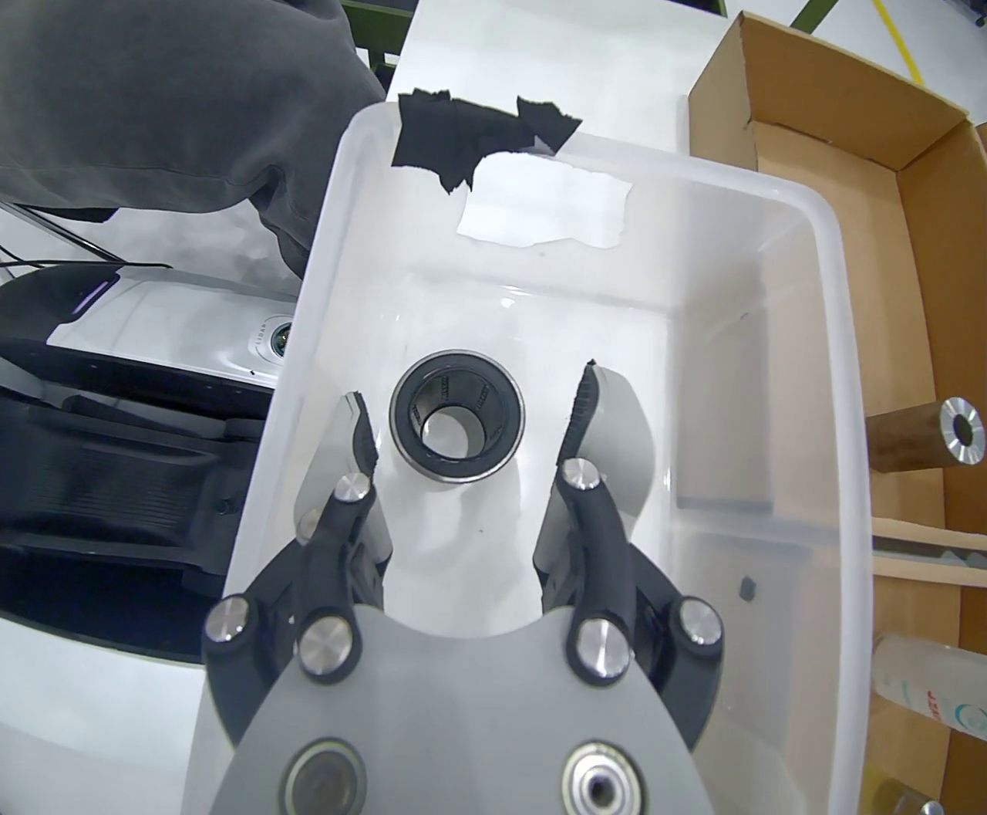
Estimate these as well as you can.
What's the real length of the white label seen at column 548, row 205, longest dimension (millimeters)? It's 70 mm long.
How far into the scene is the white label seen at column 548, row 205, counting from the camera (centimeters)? Looks like 16.5 cm.
